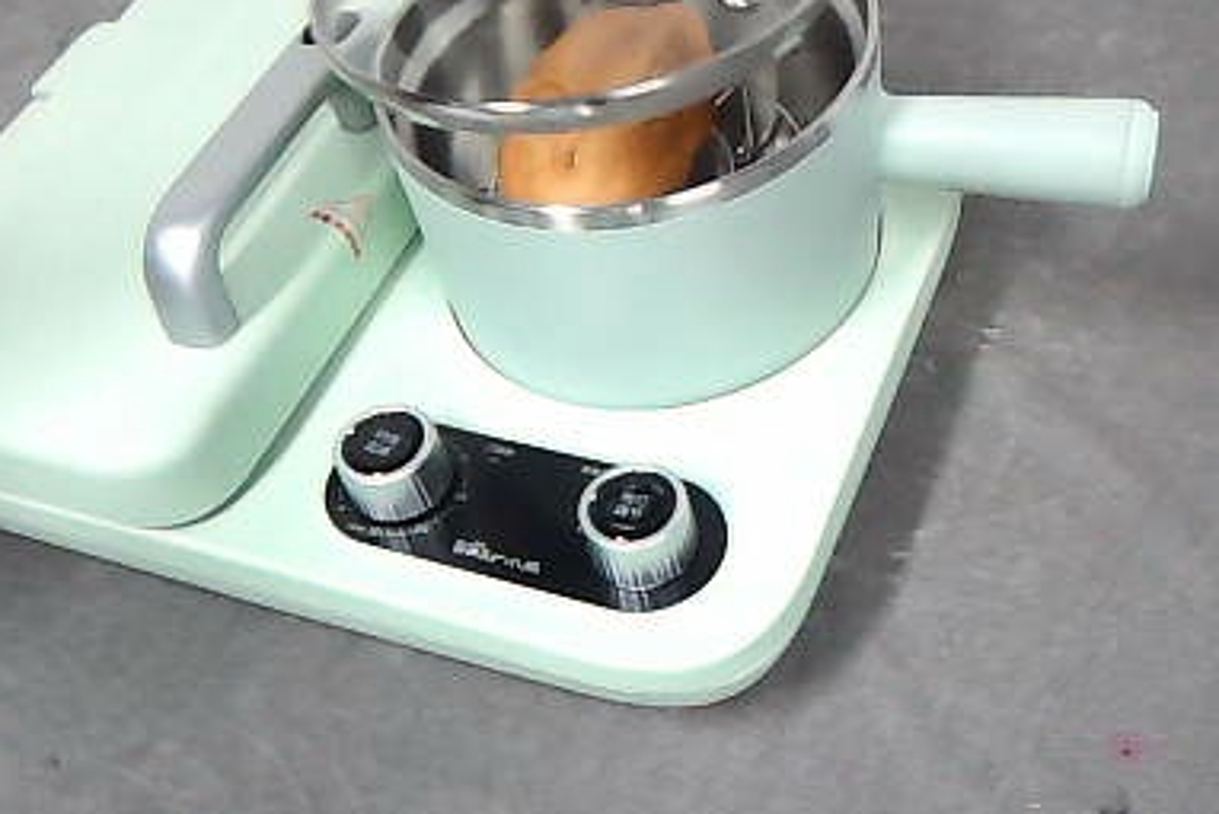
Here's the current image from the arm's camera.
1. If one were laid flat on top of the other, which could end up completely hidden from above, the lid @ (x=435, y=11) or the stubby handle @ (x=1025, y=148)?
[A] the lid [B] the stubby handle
[B]
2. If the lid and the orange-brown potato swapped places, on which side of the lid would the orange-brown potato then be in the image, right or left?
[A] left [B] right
[A]
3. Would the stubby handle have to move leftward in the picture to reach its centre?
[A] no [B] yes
[B]
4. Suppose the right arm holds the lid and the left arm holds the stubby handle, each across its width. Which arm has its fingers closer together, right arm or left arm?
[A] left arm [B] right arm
[A]
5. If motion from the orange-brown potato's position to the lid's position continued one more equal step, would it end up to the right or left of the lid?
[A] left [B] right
[A]
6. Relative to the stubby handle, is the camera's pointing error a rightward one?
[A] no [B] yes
[A]
